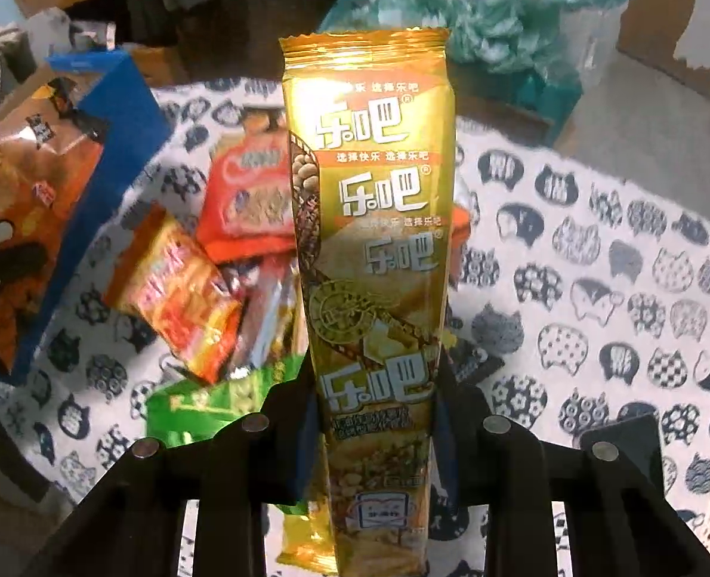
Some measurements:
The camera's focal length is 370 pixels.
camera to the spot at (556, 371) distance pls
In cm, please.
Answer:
Depth: 22.8 cm.
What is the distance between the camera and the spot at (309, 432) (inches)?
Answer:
It's roughly 3.4 in from the lens.
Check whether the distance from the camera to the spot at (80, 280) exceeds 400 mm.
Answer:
No
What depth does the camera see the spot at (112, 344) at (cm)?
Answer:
It's 24.0 cm away.
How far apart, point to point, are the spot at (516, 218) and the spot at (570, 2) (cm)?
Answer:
My estimate is 23.6 cm.
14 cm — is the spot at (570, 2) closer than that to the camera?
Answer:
No
